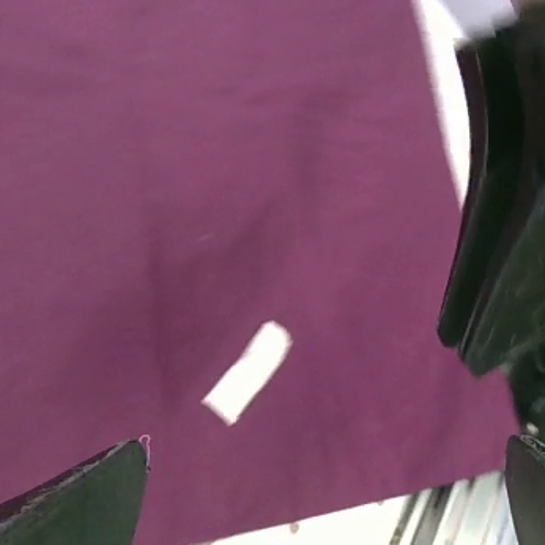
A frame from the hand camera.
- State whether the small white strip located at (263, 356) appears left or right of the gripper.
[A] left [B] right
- A
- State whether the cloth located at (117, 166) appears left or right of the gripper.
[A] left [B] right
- A
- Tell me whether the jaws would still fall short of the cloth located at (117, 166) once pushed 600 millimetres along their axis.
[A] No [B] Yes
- A
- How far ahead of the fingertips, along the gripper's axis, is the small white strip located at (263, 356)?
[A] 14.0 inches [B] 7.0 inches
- B
